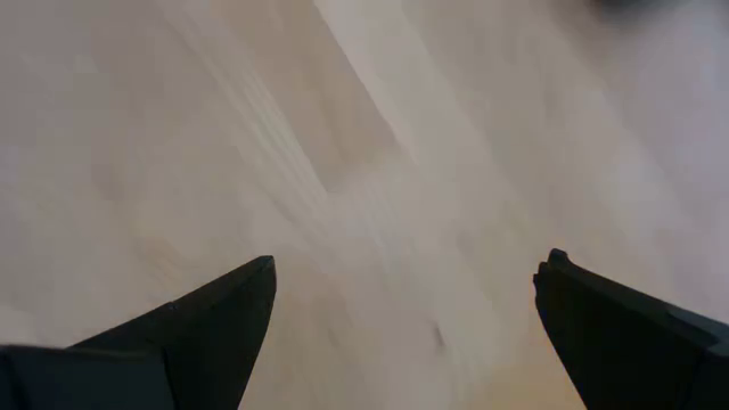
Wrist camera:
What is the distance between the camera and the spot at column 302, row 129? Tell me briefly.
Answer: Approximately 7.3 inches.
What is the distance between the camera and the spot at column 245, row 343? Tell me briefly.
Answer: Somewhere near 3.4 inches.
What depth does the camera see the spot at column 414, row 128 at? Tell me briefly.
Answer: Around 7.8 inches.
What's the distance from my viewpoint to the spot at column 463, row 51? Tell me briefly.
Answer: Roughly 8.4 inches.
